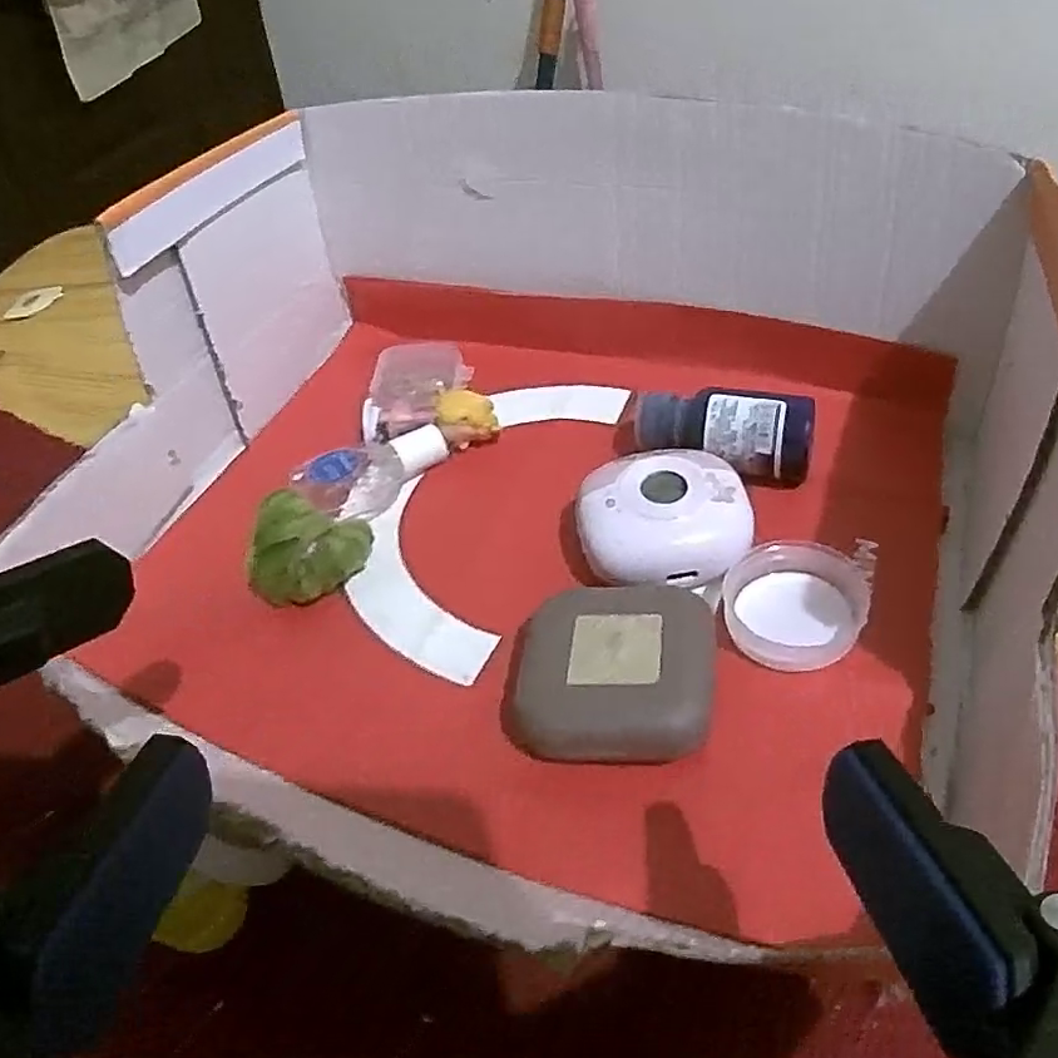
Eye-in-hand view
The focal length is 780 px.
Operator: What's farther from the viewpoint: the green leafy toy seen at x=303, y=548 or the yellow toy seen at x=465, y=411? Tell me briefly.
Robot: The yellow toy is further.
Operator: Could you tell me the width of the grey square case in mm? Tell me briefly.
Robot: Somewhere near 48 millimeters.
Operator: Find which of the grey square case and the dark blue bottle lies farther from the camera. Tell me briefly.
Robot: That would be the dark blue bottle.
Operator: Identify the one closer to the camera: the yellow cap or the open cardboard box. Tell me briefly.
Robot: That would be the yellow cap.
